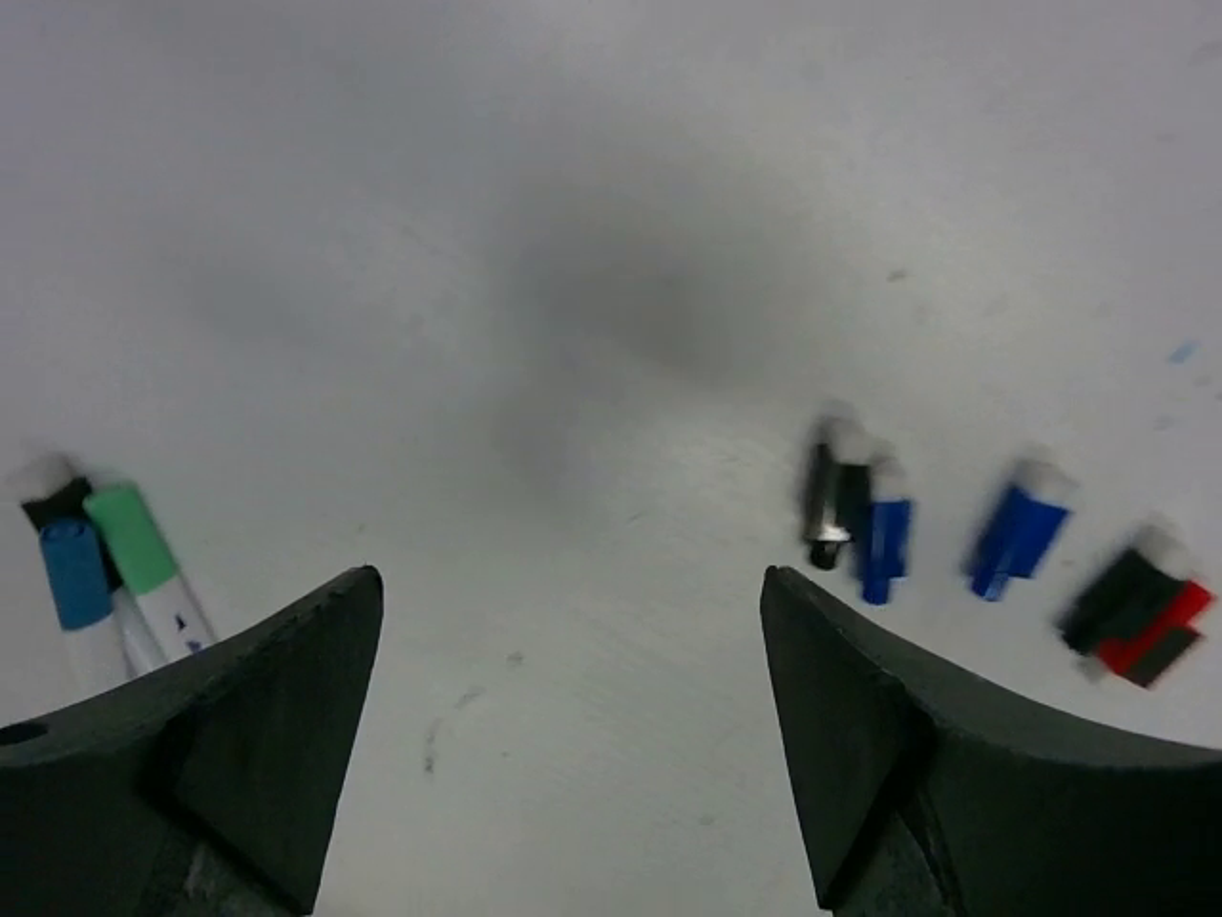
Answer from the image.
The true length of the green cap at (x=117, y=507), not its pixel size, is 3.1cm.
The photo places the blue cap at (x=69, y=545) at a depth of 19.1cm.
